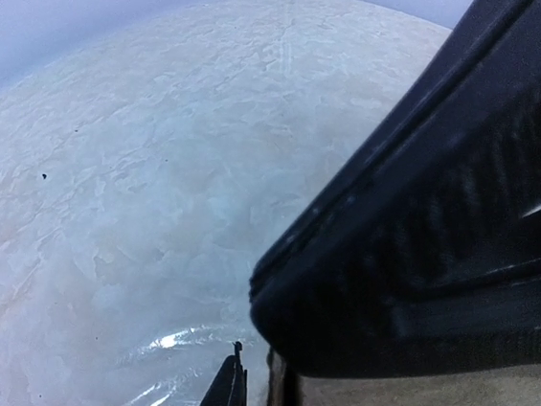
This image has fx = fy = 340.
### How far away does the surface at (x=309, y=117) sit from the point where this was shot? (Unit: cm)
24.3cm

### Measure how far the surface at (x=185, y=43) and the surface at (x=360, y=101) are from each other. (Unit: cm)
22.1cm

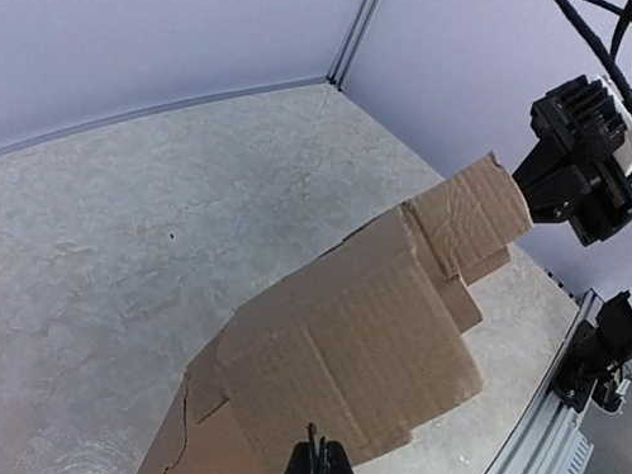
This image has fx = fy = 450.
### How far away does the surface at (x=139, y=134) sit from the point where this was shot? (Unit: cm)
63.5cm

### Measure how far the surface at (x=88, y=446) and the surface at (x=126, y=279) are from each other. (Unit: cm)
19.4cm

